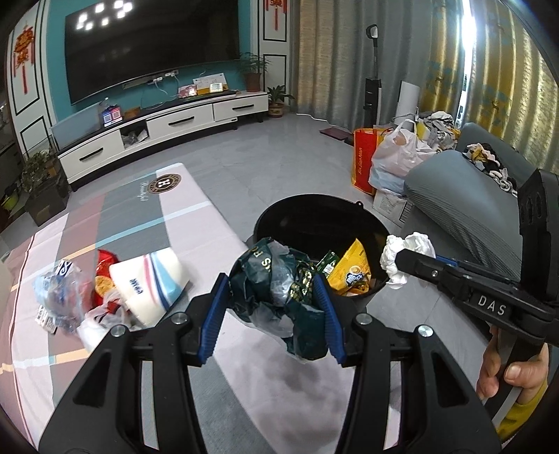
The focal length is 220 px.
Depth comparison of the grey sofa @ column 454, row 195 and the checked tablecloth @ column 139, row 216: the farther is the grey sofa.
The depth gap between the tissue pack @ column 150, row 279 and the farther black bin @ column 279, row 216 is 165 mm.
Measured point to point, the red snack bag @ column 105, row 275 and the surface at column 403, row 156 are 1026 mm apart.
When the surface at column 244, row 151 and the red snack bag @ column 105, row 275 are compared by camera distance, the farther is the surface at column 244, row 151.
